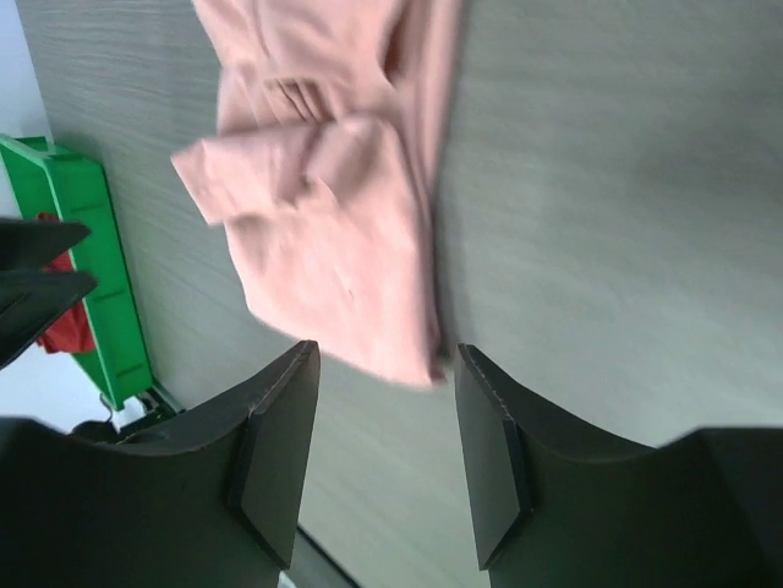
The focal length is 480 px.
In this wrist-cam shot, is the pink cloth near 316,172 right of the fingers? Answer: no
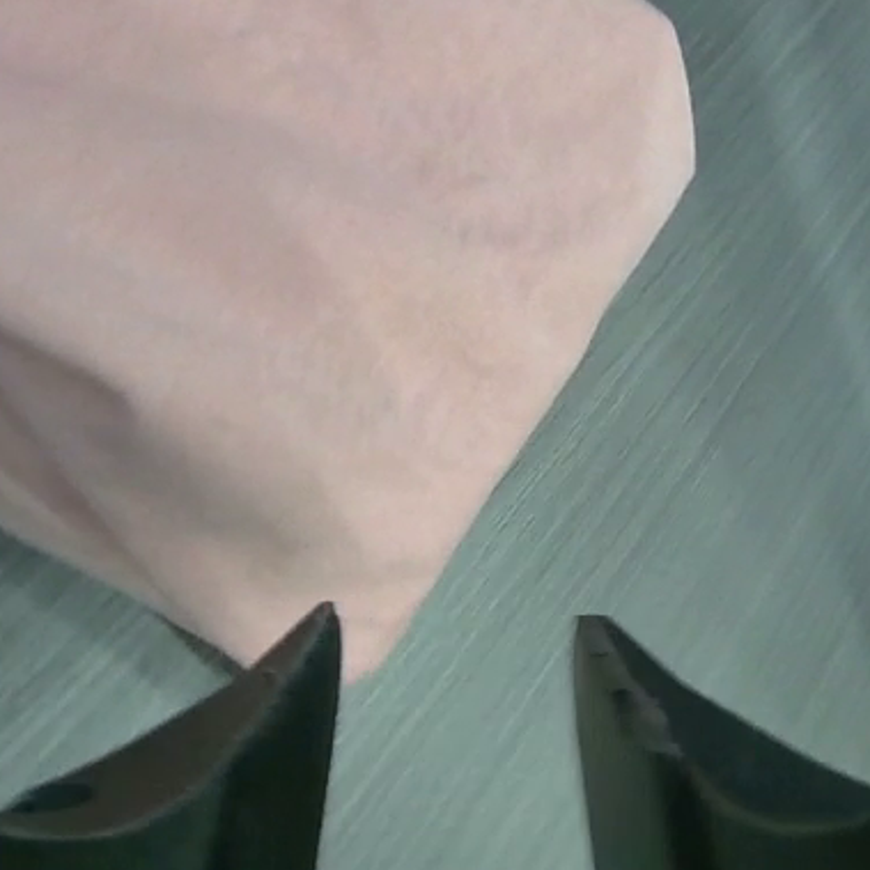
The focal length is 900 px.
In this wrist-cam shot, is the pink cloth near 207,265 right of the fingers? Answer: no
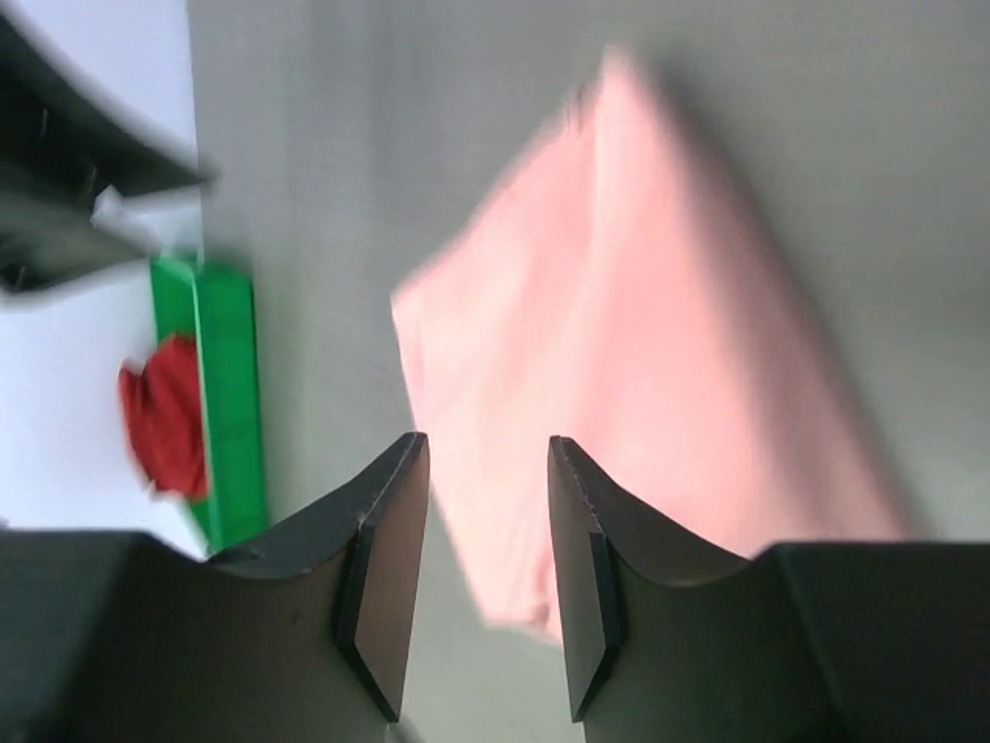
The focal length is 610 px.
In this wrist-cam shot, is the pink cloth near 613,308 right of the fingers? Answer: yes
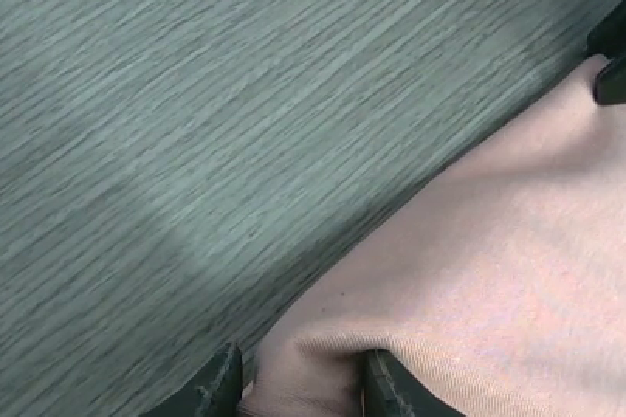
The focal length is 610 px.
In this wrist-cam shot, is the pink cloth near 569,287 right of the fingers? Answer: yes
